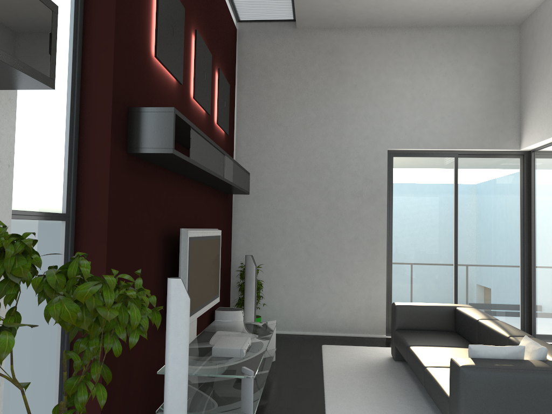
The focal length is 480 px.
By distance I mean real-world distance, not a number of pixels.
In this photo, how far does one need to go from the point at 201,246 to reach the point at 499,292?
4671mm

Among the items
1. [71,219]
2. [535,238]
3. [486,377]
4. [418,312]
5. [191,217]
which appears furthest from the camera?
[535,238]

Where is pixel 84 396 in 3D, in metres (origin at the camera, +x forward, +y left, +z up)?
(1.20, 0.48, -0.47)

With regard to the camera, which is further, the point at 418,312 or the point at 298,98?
the point at 298,98

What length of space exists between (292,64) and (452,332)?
4301 millimetres

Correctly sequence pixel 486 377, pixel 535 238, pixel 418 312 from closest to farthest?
pixel 486 377 < pixel 418 312 < pixel 535 238

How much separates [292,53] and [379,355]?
441 centimetres

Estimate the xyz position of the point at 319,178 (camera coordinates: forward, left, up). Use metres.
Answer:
(6.99, -0.64, 0.41)

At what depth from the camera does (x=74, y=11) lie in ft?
9.27

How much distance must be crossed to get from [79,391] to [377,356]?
5.01 m

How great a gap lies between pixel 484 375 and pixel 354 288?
3857 mm

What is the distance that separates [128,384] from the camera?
319cm

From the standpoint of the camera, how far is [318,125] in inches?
277

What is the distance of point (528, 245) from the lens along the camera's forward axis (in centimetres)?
680

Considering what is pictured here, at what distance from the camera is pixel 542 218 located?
6.44 meters

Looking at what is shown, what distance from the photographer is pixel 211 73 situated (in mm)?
5264

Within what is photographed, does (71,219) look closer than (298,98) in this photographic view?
Yes

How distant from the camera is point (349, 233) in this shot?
6.92 m

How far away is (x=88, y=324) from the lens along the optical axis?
3.35 feet

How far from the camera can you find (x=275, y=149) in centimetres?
706

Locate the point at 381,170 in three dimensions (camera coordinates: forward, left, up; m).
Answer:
(6.92, -1.53, 0.53)

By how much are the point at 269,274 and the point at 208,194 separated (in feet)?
6.50

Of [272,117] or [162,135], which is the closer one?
[162,135]
